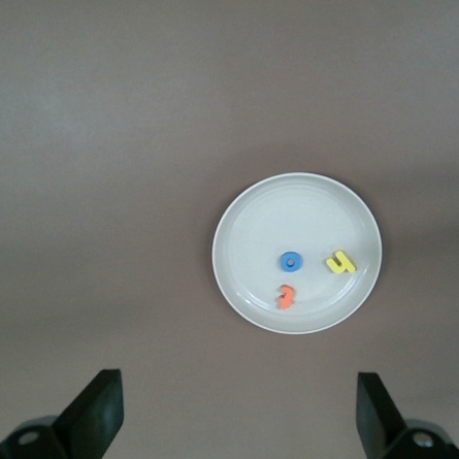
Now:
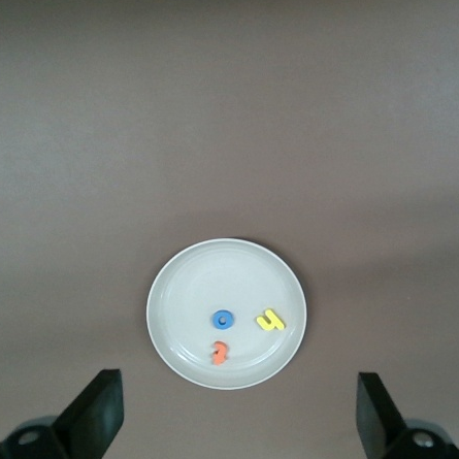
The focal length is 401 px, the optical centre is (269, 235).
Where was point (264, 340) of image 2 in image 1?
[334, 284]
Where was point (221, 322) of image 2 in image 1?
[288, 264]
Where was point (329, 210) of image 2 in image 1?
[408, 143]
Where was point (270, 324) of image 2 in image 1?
[341, 266]
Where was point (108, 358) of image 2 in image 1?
[170, 304]
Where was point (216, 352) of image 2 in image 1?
[282, 296]
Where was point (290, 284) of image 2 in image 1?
[364, 223]
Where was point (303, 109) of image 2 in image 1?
[385, 28]
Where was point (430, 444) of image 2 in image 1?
on the gripper
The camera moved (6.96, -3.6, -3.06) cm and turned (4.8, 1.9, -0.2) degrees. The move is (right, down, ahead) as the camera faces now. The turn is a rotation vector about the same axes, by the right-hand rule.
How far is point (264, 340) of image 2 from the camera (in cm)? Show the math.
Match in image 1: (334, 284)
Lens distortion: small
Corrected for the turn = (334, 284) rotated by (-4.8, -1.9, 0.2) degrees = (321, 318)
Parallax in x = 321 - 264 = 57 px
Pixels from centre = 321 - 269 = 52 px
Depth = (focal length * move right - pixels from centre * move ahead) / parallax = (401 * 6.96 - 52 * (-3.06)) / 57 = (2790.96 - (-159.12)) / 57 = 2950.08 / 57 = 51.8 cm
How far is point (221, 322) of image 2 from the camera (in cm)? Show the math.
Match in image 1: (288, 264)
Lens distortion: small
Corrected for the turn = (288, 264) rotated by (-4.8, -1.9, 0.2) degrees = (275, 298)
Parallax in x = 275 - 221 = 54 px
Pixels from centre = 275 - 269 = 6 px
Depth = (focal length * move right - pixels from centre * move ahead) / parallax = (401 * 6.96 - 6 * (-3.06)) / 54 = (2790.96 - (-18.36)) / 54 = 2809.32 / 54 = 52.0 cm
